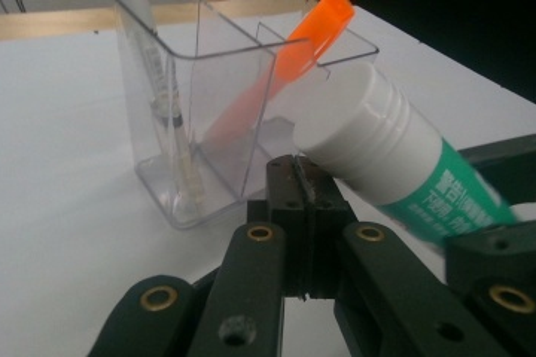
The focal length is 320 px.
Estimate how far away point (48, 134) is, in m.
0.21
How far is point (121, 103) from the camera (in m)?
0.25
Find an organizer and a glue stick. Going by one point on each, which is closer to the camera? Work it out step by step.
Organizer: pixel (194, 61), depth ≈ 10.8 cm
Glue stick: pixel (364, 136), depth ≈ 7.9 cm
Compare the depths: 7.9 < 10.8
Closer: glue stick
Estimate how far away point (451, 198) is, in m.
0.08
